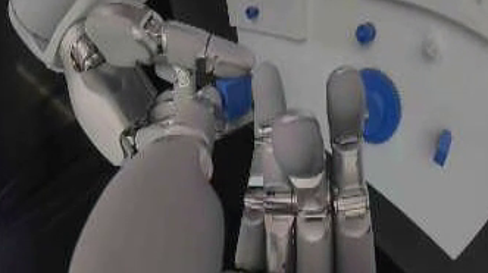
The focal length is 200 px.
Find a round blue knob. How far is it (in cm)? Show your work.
Pixel: (381, 93)
Opposite edges: (379, 71), (383, 142)
Size in the image = √((383 - 379)² + (142 - 71)²) = 71 px
True size ≈ 5.2 cm
Distance = focal length × true size / size in the image = 200 × 5.2 / 71 = 14.6 cm
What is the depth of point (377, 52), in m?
0.138
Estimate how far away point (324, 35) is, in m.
0.181
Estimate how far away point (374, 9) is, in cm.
12.3
